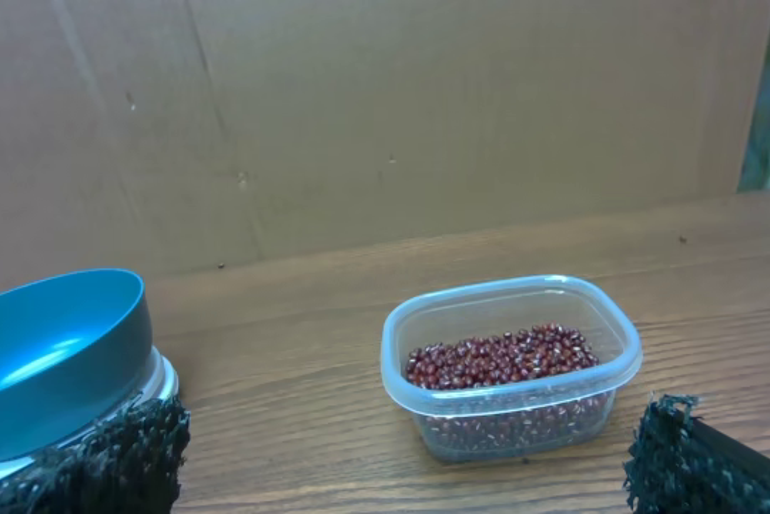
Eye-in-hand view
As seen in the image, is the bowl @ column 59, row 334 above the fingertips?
yes

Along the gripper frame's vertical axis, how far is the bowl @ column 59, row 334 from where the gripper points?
down by 6.2 in

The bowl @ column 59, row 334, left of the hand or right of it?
left

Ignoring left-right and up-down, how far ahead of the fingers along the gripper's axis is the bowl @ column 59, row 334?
10.2 in

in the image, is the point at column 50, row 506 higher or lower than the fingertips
lower

